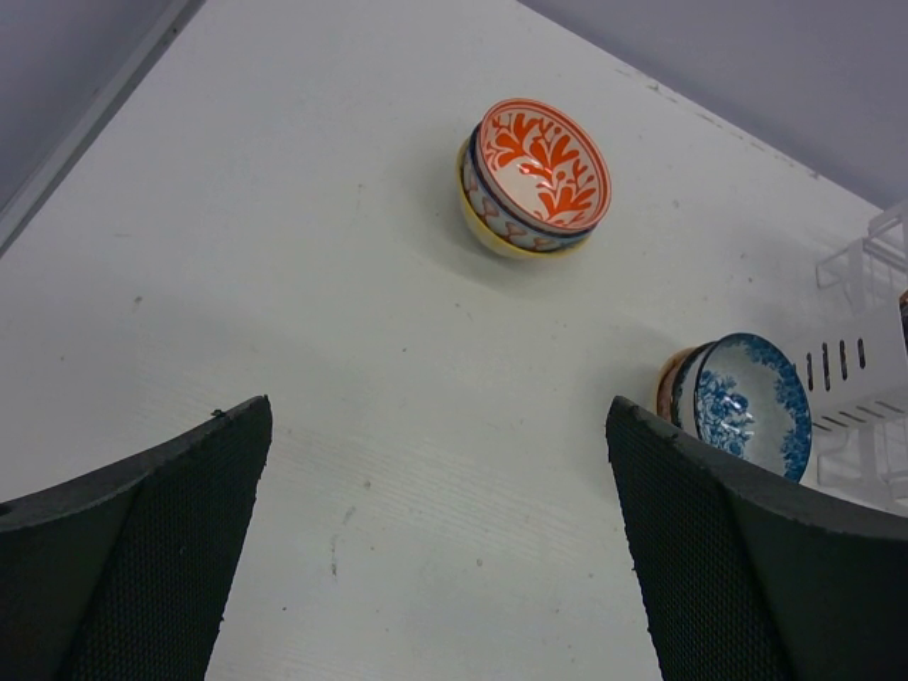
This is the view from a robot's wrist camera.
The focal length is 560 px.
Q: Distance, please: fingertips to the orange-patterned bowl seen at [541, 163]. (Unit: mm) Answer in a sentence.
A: The gap between the jaw tips and the orange-patterned bowl seen at [541, 163] is about 361 mm.
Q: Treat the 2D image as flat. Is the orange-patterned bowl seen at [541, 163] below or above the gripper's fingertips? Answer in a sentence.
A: The orange-patterned bowl seen at [541, 163] appears above the gripper's fingertips in the 2D image.
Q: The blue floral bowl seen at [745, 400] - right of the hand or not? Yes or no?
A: yes
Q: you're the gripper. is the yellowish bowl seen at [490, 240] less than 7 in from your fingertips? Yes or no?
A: no
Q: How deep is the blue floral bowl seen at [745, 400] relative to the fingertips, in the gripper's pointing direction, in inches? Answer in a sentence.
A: Depth-wise, along the approach, the blue floral bowl seen at [745, 400] lies in front of the fingers by 6.9 in.
